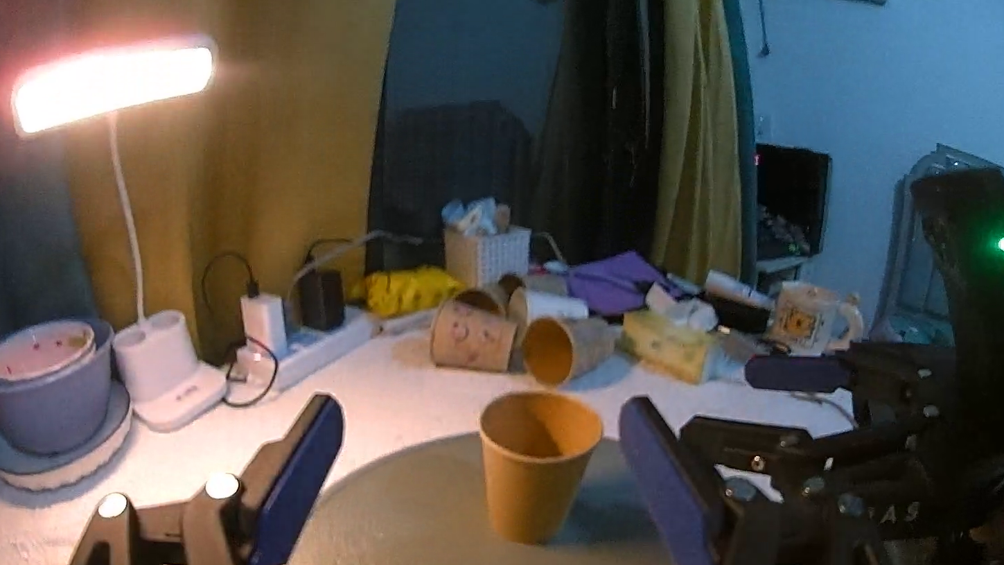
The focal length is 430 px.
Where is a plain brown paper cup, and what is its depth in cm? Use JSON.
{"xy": [558, 348], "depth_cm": 43.1}
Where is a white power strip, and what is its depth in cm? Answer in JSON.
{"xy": [312, 348], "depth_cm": 44.0}
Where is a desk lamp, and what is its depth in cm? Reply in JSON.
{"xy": [170, 386], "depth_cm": 33.5}
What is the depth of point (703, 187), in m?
1.073
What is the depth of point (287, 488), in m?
0.076
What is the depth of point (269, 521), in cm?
6.6
